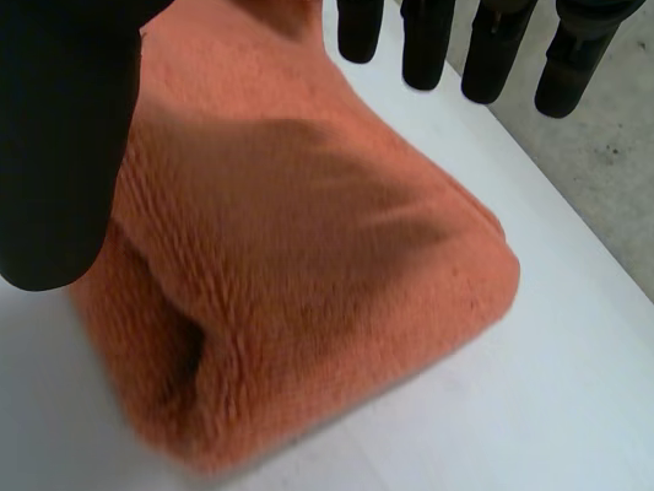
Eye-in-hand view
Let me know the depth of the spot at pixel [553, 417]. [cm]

24.6

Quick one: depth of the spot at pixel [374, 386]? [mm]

174

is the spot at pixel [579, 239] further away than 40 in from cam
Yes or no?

no

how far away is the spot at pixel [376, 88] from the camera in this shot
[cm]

38.6

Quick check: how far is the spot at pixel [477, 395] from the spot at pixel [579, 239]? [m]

0.370

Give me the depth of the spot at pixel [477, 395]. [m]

0.217

